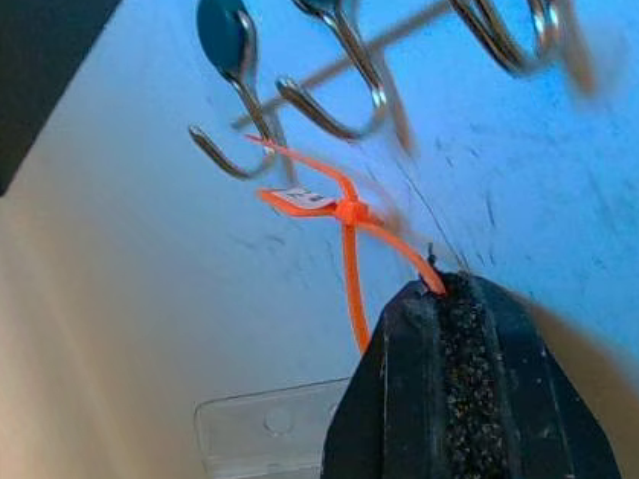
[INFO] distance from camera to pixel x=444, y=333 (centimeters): 8.3
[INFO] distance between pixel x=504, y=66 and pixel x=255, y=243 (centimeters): 9.3
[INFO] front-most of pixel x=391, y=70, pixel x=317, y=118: pixel x=391, y=70
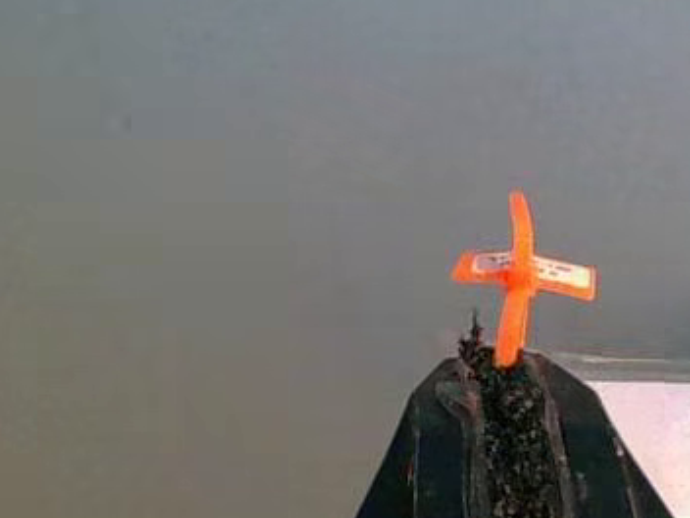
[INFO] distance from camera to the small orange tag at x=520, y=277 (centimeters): 10.7
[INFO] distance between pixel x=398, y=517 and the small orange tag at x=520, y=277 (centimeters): 4.2
